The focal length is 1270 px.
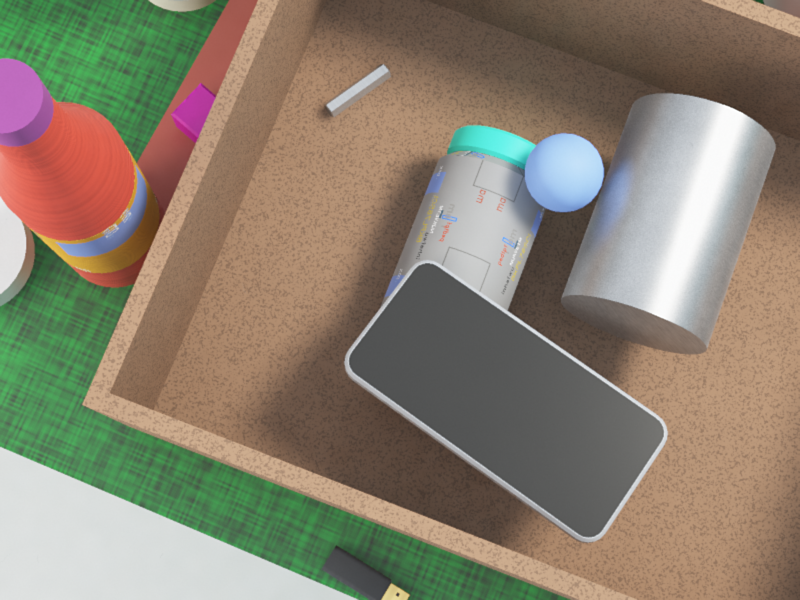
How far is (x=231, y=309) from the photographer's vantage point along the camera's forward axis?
27.66 inches

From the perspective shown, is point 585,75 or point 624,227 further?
point 585,75

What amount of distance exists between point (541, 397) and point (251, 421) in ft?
0.55

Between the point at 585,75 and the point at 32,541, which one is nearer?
the point at 585,75

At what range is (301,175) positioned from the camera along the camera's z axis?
718 mm

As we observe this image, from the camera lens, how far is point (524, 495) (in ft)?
1.99

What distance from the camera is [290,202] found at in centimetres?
71.5

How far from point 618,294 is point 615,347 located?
10.0 cm

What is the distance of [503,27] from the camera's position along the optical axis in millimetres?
735

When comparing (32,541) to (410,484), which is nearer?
(410,484)

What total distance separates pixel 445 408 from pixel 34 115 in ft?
0.80

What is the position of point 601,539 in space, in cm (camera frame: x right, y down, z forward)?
(10.9, 13.0, 68.6)

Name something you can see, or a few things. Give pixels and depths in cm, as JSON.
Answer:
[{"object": "bottle", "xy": [73, 181], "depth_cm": 54.6}, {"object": "ball", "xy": [564, 172], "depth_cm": 62.9}]

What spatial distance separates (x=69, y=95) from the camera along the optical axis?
2.378ft

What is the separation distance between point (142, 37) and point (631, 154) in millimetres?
293

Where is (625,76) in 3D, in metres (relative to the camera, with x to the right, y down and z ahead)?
(0.131, -0.130, 0.735)

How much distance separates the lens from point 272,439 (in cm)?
69.0

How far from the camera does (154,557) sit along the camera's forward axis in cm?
155.9
